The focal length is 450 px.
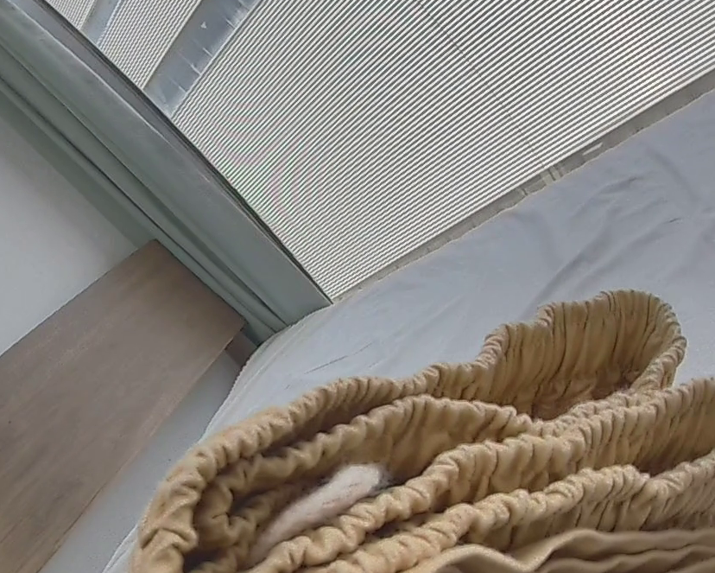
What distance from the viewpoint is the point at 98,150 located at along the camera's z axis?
112.4 centimetres

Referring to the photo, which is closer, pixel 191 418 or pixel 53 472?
pixel 53 472

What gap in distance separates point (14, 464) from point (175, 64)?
43.88 inches

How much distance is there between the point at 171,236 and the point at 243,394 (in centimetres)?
51.9

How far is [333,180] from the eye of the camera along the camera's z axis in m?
1.192

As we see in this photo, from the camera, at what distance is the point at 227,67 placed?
111.7 centimetres

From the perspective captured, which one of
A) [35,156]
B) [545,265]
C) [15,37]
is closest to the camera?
[545,265]

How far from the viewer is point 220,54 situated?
1.103 metres

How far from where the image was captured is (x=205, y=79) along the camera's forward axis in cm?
114.6

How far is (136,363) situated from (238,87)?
773 mm

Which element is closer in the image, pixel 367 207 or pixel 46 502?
pixel 46 502

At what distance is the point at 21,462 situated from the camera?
2.247 feet

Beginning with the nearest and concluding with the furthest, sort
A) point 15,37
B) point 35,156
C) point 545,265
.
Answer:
point 545,265 → point 15,37 → point 35,156

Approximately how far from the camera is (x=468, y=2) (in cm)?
93.3

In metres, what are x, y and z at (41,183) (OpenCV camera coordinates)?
(-0.915, -0.355, 1.131)

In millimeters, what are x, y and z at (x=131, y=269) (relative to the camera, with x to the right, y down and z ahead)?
(-624, -66, 1161)

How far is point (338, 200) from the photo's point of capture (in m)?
1.216

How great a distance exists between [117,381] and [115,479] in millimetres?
246

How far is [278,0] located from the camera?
101.0 cm

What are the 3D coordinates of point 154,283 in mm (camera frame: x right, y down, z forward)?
(-570, -21, 1194)

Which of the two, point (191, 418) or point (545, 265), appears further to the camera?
point (191, 418)

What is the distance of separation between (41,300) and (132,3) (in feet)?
2.872

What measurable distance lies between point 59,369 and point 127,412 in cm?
19.6
